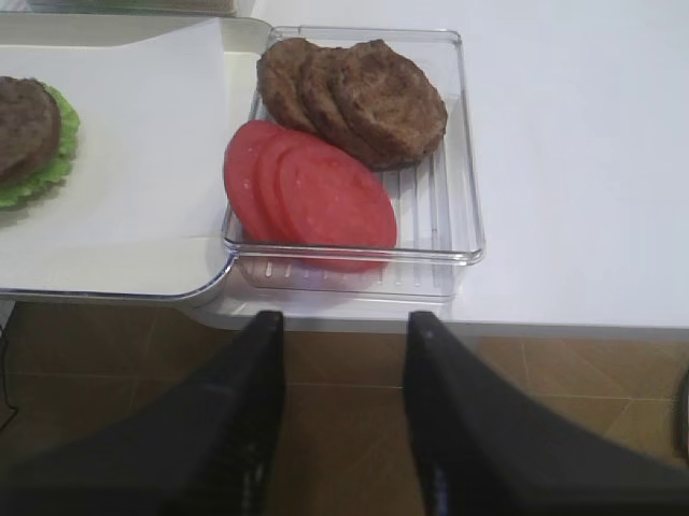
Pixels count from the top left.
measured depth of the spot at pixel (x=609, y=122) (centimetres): 38.7
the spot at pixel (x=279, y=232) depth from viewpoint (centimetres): 27.2
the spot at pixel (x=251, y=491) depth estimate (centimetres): 8.8
